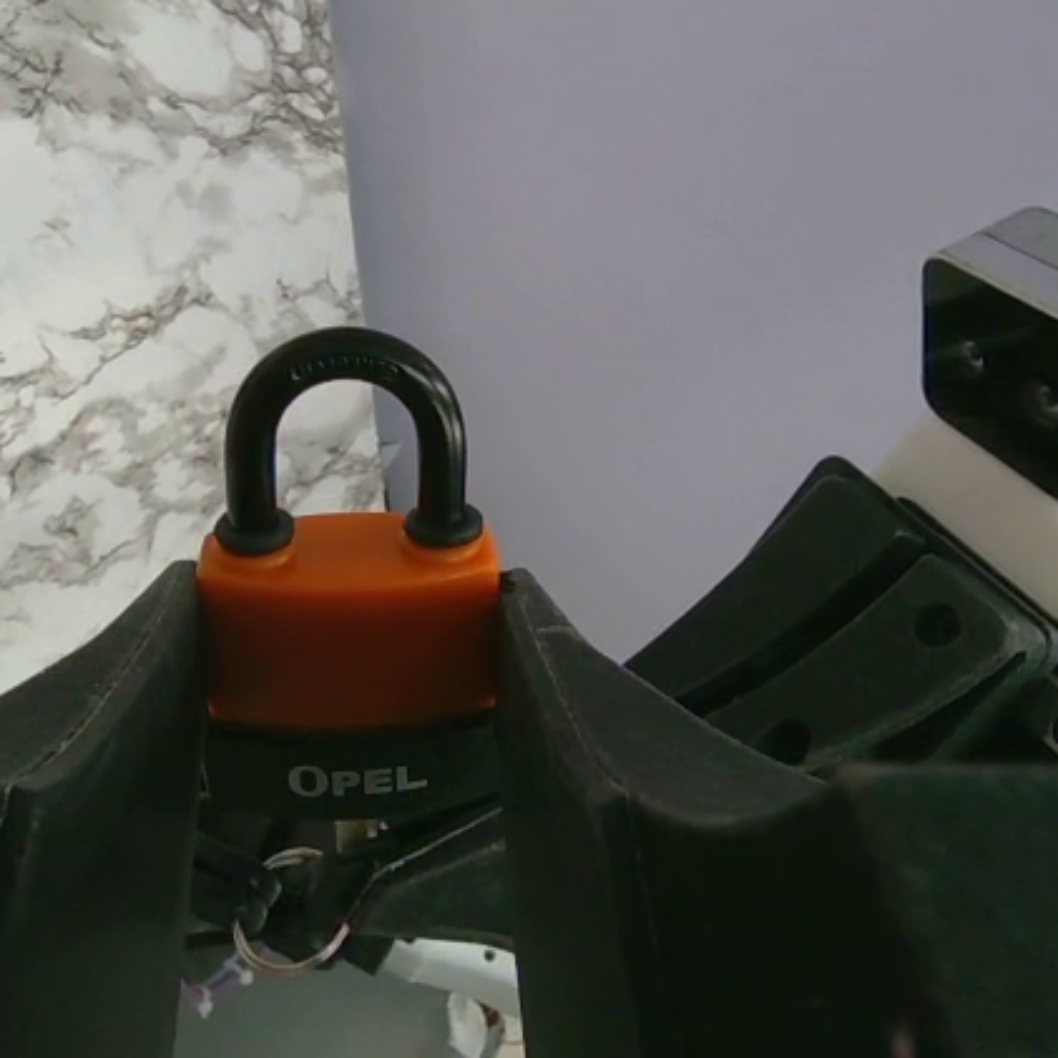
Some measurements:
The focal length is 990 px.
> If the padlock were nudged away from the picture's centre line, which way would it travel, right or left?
Left
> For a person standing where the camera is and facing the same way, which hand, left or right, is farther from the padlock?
Right
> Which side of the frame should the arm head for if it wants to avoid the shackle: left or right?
Right
